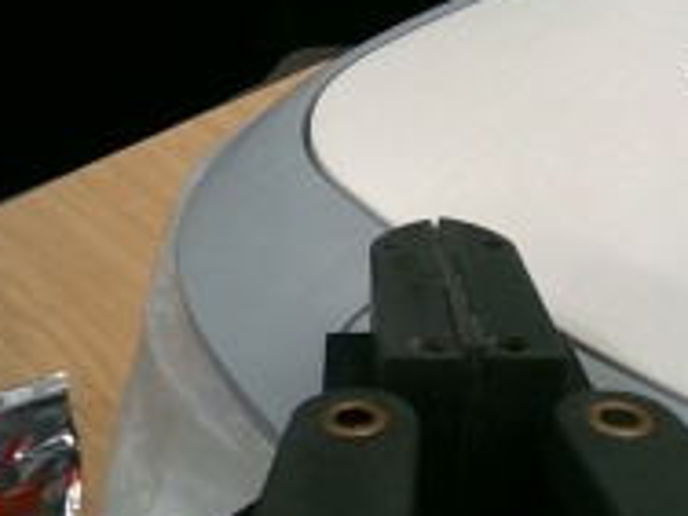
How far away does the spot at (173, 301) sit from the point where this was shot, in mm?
142 mm
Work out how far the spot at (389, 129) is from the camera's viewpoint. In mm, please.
160 mm
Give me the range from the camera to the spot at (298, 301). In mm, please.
126 mm
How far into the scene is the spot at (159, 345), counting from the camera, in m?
0.146 m
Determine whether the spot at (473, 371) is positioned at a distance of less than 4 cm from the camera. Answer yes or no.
No
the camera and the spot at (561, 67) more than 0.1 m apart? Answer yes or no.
Yes
